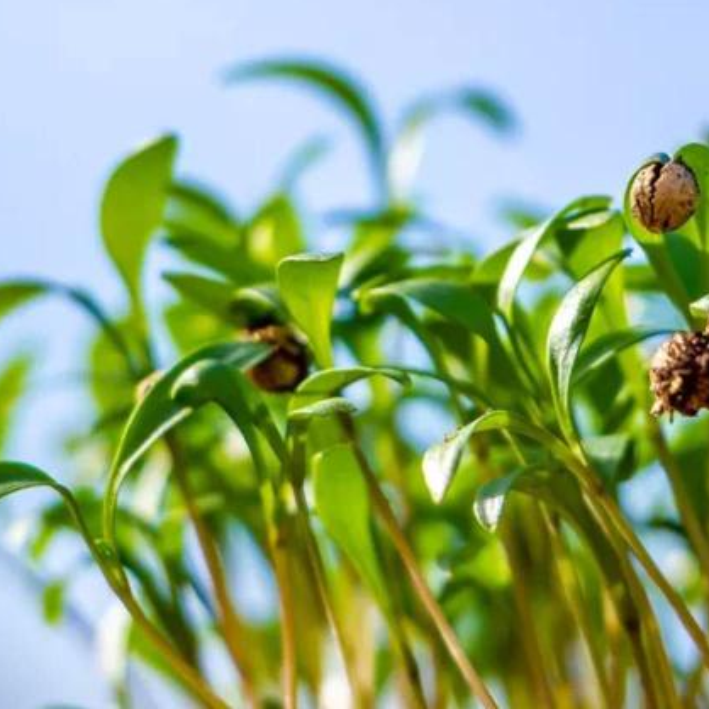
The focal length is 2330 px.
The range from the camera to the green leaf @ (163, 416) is 11.6 cm.
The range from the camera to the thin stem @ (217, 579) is 12.9 cm.
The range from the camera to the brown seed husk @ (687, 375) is 10.6 cm.
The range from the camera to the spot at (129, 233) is 13.7 cm.
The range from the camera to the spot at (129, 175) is 13.4 cm.
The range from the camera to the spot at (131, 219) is 13.7 cm.
